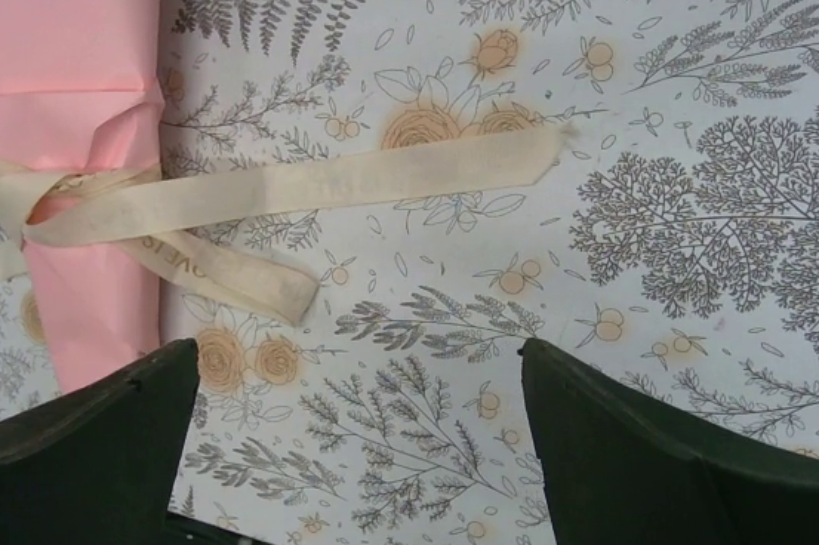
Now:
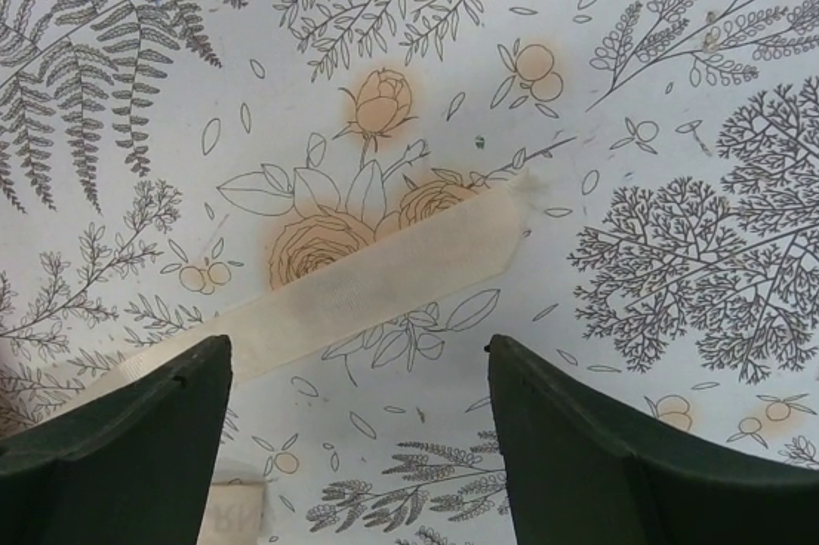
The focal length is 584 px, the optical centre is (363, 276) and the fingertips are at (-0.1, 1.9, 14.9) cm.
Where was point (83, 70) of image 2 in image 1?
out of view
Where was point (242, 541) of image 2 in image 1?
[286, 323]
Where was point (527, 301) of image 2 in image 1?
[541, 210]
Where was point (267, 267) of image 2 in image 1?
[384, 134]
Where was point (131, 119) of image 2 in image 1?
[340, 13]
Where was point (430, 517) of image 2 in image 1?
[419, 348]
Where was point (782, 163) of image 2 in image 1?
[735, 167]
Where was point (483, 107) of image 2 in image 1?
[558, 72]
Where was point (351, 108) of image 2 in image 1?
[477, 48]
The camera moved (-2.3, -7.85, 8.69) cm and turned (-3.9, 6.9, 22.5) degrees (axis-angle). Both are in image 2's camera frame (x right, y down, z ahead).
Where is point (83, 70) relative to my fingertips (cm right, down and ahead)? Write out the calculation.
Same point in image 1: out of view, so can't triangulate
Estimated depth ≈ 18.6 cm
Right of the camera = (x − centre x) × depth / focal length = (83 − 363) × 18.6 / 584 = -8.9 cm
Down from the camera = (y − centre y) × depth / focal length = (70 − 276) × 18.6 / 584 = -6.6 cm
Offset = (right, down, depth) − fingertips = (-8.9, -6.6, 18.6) − (-0.1, 1.9, 14.9) = (-8.8, -8.5, 3.7) cm
Would closing now pinch that exact spot? no
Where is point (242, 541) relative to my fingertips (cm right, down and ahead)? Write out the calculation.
Same point in image 1: (286, 323)
Lens distortion: small
With the camera's turn undone = (286, 323) rotated by (3.9, -6.9, -22.5) degrees = (232, 325)
Disparity in y = 325 − 541 = -216 px
Pixels from centre = 325 − 276 = 49 px
Depth = (focal length × move down − pixels from centre × move ahead) / disparity = (584 × (-7.85) − 49 × 8.69) / (-216) = (-4584.4 − 425.81) / (-216) = -5010.21 / (-216) = 23.2 cm
Right of the camera = (x − centre x) × depth / focal length = (242 − 363) × 23.2 / 584 = -4.8 cm
Down from the camera = (y − centre y) × depth / focal length = (541 − 276) × 23.2 / 584 = 10.5 cm
Offset = (right, down, depth) − fingertips = (-4.8, 10.5, 23.2) − (-0.1, 1.9, 14.9) = (-4.7, 8.6, 8.3) cm
Would closing now pinch that exact spot? no
